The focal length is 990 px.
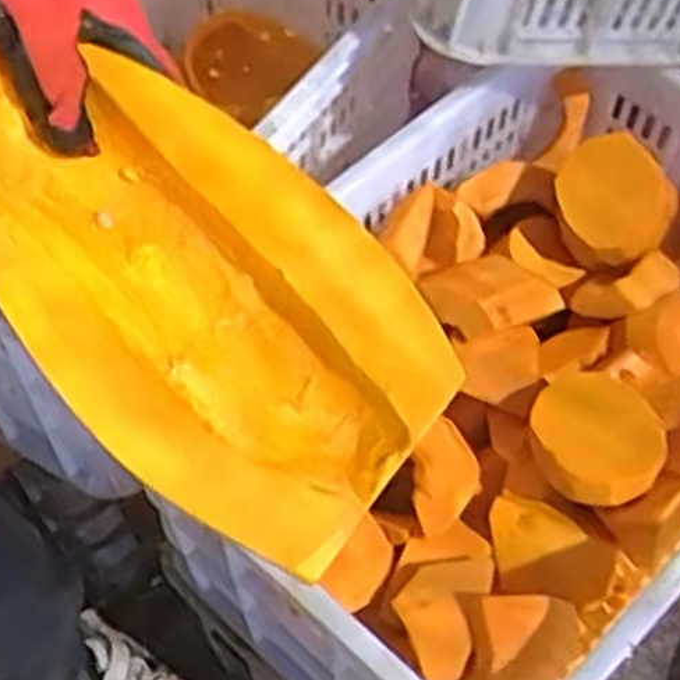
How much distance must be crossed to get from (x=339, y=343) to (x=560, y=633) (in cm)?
25.7

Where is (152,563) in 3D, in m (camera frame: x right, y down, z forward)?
(-0.199, 0.238, 1.050)

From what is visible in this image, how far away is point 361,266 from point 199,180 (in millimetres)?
79

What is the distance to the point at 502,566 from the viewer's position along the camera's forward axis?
0.640 metres

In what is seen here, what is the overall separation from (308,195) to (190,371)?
0.302ft

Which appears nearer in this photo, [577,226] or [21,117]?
[21,117]

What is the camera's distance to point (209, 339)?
0.456 metres

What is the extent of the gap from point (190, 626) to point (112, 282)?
0.659 m

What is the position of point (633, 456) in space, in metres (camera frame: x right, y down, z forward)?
(0.186, 0.074, 0.615)

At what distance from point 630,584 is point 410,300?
1.125 ft

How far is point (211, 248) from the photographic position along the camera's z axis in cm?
45.8

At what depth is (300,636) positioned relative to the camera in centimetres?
62.8

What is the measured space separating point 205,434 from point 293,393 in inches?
2.18

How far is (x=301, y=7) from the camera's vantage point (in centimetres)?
97.3

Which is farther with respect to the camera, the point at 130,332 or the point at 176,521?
the point at 176,521

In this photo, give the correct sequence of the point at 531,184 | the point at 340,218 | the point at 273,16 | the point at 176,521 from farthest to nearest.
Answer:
the point at 273,16, the point at 531,184, the point at 176,521, the point at 340,218

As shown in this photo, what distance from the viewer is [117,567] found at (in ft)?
3.377

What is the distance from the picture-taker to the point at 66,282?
1.359 feet

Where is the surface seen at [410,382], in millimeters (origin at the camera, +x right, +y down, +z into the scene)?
(30, 18, 423)

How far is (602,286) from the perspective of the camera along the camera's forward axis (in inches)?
28.40

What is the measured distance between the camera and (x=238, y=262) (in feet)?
1.474

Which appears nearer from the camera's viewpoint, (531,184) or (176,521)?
(176,521)

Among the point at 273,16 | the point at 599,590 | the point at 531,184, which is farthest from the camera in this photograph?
the point at 273,16
